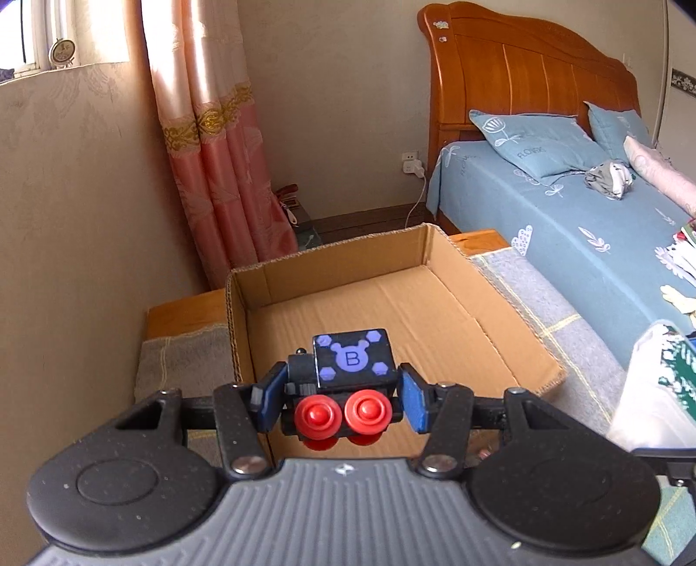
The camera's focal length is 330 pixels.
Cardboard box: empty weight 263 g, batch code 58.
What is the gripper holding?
A black toy with red wheels.
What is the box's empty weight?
The box's empty weight is 263 g.
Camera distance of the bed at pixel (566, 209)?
The z-distance from the camera to the bed at pixel (566, 209) is 76.2 cm.
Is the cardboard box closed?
No, it's open.
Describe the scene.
A gripper is in front of an open cardboard box that sits on a cloth-covered wooden surface, with a small dark toy with red wheels between its fingers. Behind it are a pink curtain and a bed with a wooden headboard and blue bedding. Pillows and some clothes lie on the bed.
